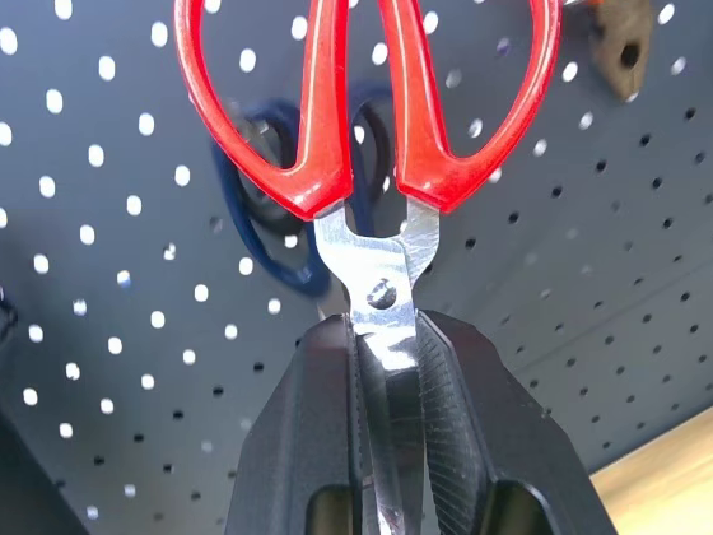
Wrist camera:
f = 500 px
Q1. Estimate the distance between the camera and the point at (296, 461). Answer in centimetres. Leave out the unit.
A1. 6.1

Q2. Which is farther from the spot the photo was taken from, the point at (569, 354) or the point at (702, 136)?
A2. point at (569, 354)

Q3. Straight-line distance, the point at (642, 241) to the point at (63, 18), in centimetres? Leave out the unit.
A3. 26.6

Q4. need distance the point at (569, 354) to the point at (296, 461)
Answer in centimetres. Leave out the unit.
A4. 25.1

